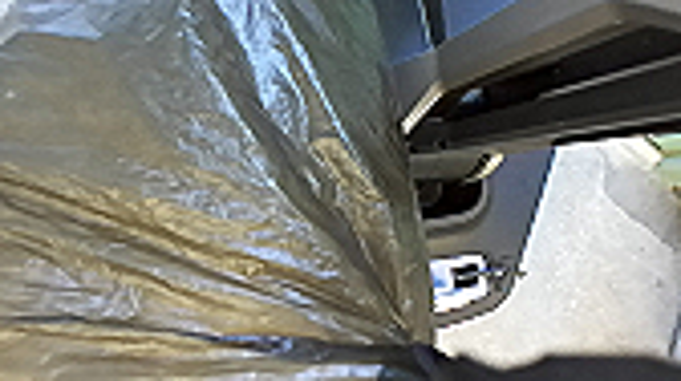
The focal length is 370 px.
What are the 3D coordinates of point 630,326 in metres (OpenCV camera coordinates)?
(1.002, 0.469, 1.266)

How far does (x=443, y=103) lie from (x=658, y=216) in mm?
1491

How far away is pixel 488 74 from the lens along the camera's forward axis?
243 millimetres

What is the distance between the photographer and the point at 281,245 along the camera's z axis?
0.123 m

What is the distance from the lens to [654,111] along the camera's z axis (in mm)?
159

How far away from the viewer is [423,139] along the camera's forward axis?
29.9 cm

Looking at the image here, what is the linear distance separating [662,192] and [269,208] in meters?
1.693

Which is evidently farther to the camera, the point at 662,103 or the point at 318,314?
the point at 662,103

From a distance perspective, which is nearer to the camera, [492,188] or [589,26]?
[589,26]

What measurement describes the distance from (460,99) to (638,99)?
0.131 meters

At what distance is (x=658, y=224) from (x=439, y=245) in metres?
1.322

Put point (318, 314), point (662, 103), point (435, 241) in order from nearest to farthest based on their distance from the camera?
point (318, 314) < point (662, 103) < point (435, 241)

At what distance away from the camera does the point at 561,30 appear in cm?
18.8

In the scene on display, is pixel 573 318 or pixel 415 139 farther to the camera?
pixel 573 318

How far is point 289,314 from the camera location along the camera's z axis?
0.387ft

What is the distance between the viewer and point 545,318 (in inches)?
44.15

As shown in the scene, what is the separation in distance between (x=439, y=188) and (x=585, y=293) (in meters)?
1.001

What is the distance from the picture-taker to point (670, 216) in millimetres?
1346

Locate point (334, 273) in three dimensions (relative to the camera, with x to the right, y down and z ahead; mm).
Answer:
(-2, 28, 123)

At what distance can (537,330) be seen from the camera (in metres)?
1.110

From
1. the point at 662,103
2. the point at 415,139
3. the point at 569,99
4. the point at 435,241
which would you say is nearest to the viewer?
the point at 662,103

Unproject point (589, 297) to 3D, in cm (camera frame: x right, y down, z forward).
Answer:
(80.9, 34.8, 119.0)

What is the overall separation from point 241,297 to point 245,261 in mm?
12
